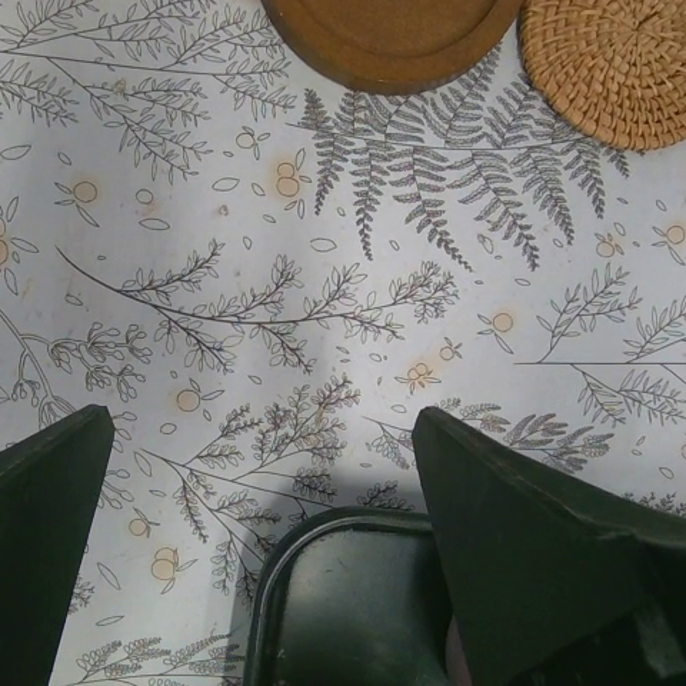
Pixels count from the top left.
Find the left/right offset of the black tray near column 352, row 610 relative to the tips of the gripper. (in cm) Tell me briefly.
=> Probably 3.6 cm right.
